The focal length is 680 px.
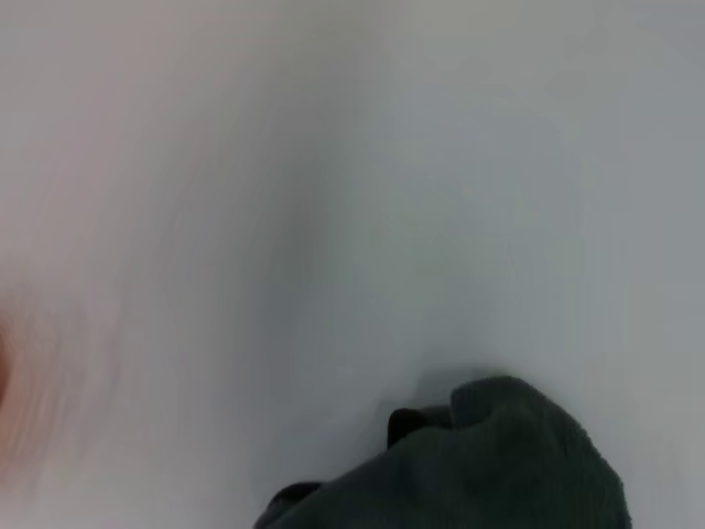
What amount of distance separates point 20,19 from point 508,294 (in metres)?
0.279

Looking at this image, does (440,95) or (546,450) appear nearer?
(546,450)

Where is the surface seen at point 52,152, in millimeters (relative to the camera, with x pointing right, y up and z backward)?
(-136, 51, -333)

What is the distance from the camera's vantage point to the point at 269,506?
0.307 meters

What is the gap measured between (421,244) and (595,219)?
84mm

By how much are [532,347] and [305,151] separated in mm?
144

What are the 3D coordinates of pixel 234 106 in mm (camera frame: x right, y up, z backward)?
(-49, 75, -336)

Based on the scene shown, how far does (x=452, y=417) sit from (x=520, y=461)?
31 mm

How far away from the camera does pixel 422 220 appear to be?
33.2cm

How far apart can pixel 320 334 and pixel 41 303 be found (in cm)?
13.1

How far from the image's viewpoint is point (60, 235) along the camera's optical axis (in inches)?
12.86

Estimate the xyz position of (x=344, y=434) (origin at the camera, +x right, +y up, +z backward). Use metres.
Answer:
(0.004, -0.082, -0.319)

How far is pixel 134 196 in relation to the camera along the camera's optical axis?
1.082ft

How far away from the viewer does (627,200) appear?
1.093 feet

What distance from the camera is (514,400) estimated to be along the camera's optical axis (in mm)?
279

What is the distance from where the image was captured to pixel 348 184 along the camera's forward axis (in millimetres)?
333

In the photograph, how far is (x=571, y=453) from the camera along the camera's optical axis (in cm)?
27.1

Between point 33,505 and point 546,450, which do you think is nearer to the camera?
point 546,450

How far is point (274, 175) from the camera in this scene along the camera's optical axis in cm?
33.3

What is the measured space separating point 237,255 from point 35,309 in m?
0.096

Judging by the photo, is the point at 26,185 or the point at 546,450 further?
the point at 26,185
